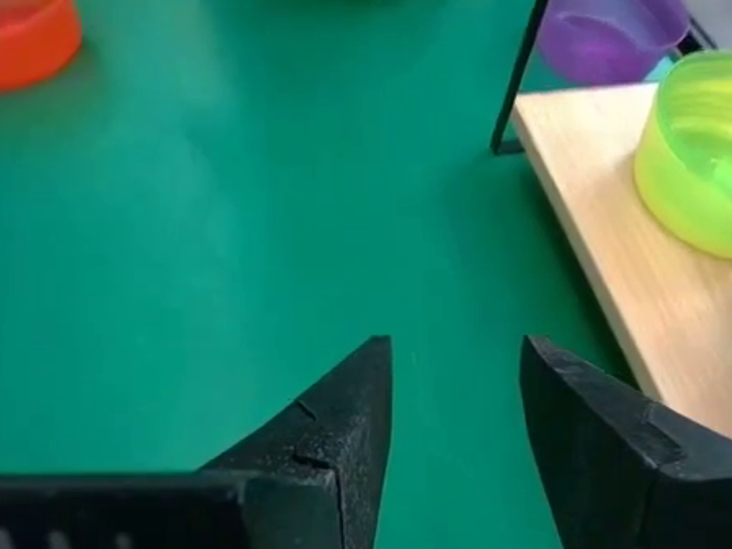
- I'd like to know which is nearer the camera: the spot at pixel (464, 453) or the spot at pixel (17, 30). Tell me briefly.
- Going with the spot at pixel (464, 453).
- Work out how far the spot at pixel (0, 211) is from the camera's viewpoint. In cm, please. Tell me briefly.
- 30.8 cm, roughly.
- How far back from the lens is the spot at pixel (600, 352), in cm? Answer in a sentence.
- It's about 27.0 cm away.
